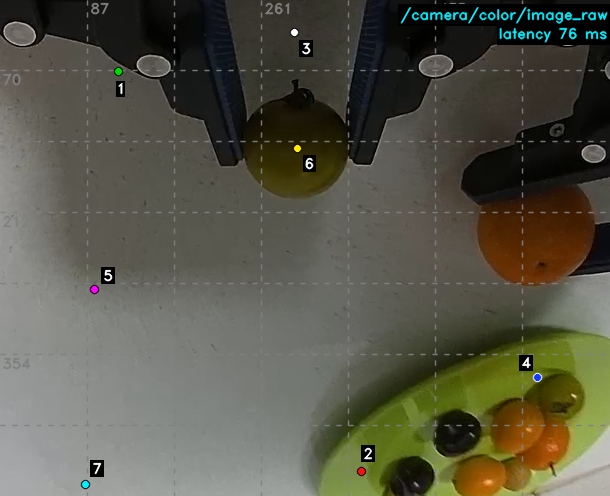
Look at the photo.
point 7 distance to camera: 26.1 centimetres
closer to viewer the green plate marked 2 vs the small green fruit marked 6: The small green fruit
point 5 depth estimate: 17.2 centimetres
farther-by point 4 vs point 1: 10.8 centimetres
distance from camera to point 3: 12.8 centimetres
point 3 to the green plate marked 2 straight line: 23.8 centimetres
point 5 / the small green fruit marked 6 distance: 11.3 centimetres
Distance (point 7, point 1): 27.4 centimetres
